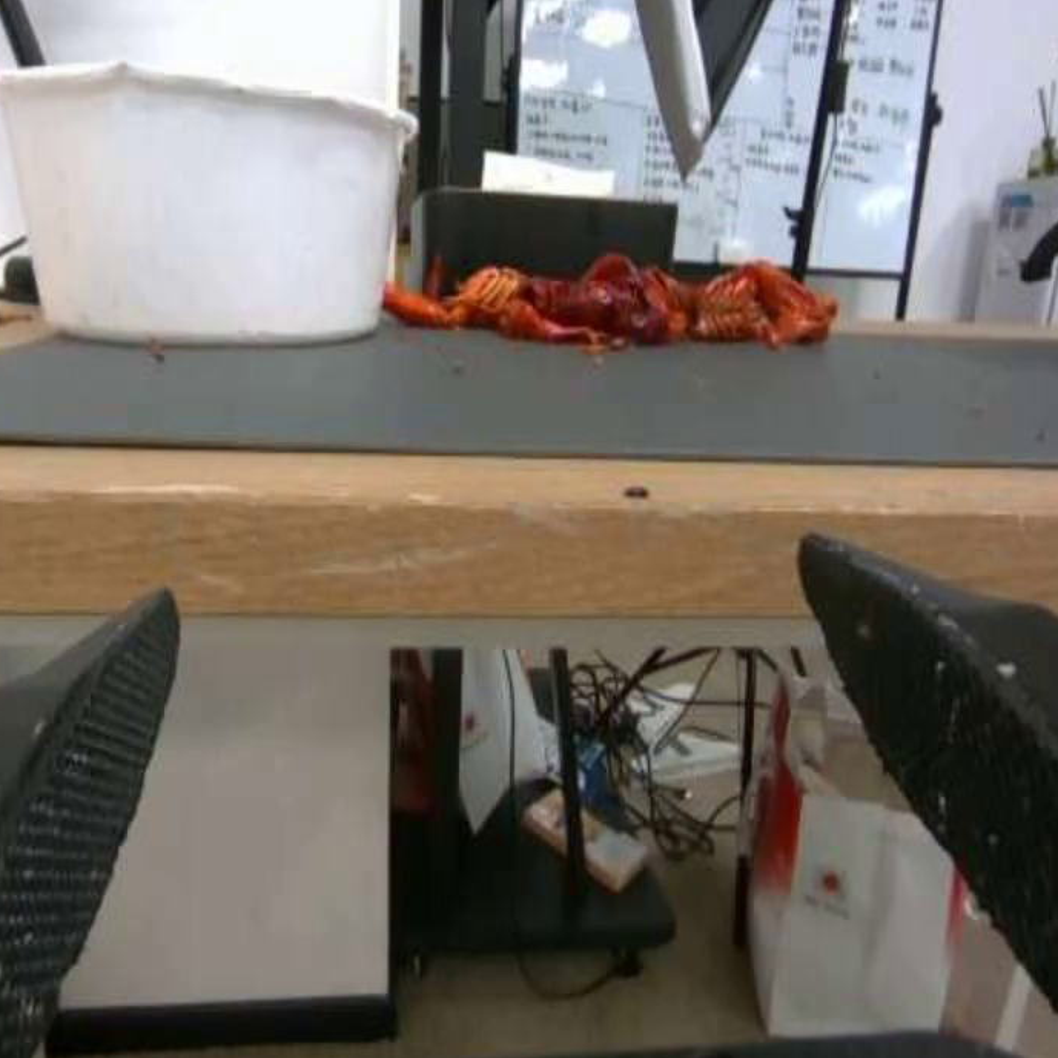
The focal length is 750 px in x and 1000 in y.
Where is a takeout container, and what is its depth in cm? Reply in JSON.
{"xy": [204, 209], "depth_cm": 33.6}
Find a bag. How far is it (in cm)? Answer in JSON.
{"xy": [854, 888], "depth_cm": 96.7}
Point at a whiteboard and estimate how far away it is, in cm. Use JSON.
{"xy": [588, 109], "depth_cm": 237.1}
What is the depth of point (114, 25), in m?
0.750
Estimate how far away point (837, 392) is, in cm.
31.4
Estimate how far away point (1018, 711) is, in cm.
7.4
